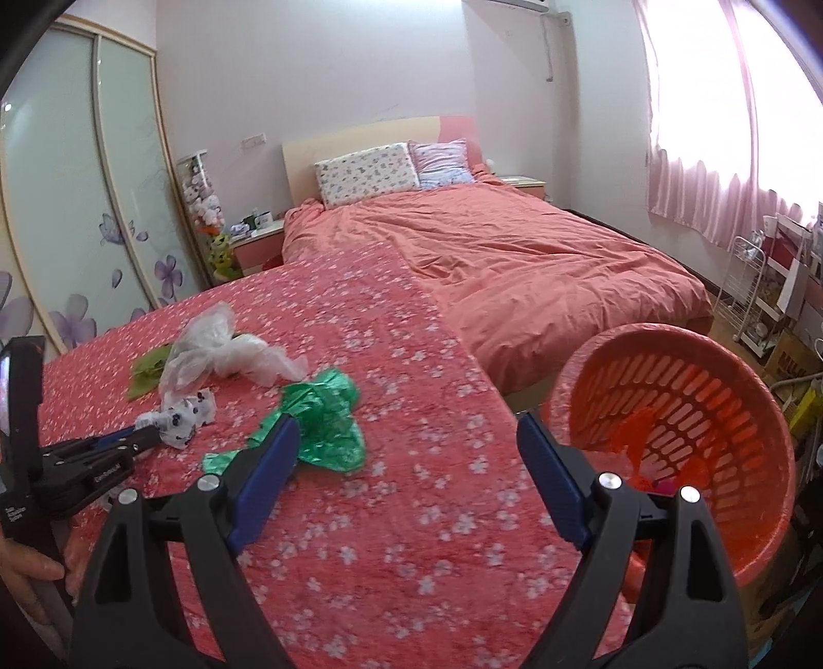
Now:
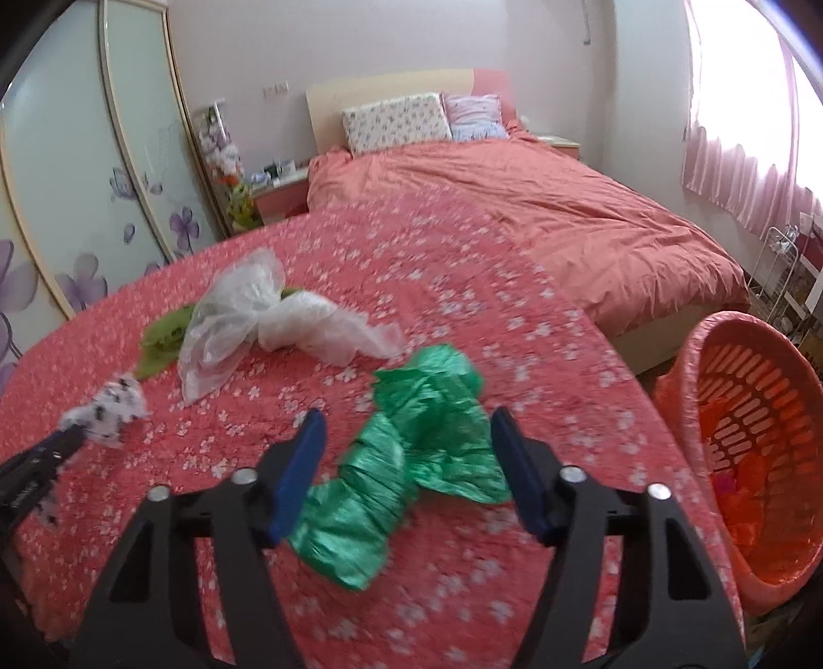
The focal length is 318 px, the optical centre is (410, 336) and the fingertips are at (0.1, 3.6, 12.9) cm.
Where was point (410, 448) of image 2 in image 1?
[302, 437]
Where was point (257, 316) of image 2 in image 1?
[214, 351]
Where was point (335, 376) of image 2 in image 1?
[264, 393]
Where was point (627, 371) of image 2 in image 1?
[488, 384]
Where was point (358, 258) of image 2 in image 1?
[295, 308]
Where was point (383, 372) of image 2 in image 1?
[286, 387]
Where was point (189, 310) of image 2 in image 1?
[168, 347]
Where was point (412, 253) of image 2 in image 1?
[335, 302]
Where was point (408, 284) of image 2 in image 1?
[326, 327]
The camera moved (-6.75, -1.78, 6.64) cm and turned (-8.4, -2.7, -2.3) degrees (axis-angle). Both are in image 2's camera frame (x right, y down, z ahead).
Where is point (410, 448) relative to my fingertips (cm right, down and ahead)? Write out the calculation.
In image 1: (302, 437)
Lens distortion: too large to triangulate
Estimated depth ≈ 14.2 cm
Right of the camera ≈ 0.0 cm
Down from the camera ≈ 5.2 cm
From the fingertips = (right, down, depth) - fingertips = (0.0, 5.2, 14.2) - (0.1, 3.6, 12.9) = (-0.1, 1.6, 1.3) cm
Is that point where the fingertips would close? no
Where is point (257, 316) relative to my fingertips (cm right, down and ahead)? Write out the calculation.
In image 1: (214, 351)
Lens distortion: too large to triangulate
Estimated depth ≈ 20.0 cm
Right of the camera ≈ -10.5 cm
Down from the camera ≈ -1.4 cm
From the fingertips = (right, down, depth) - fingertips = (-10.5, -1.4, 20.0) - (0.1, 3.6, 12.9) = (-10.6, -5.0, 7.1) cm
Is that point where the fingertips would close? no
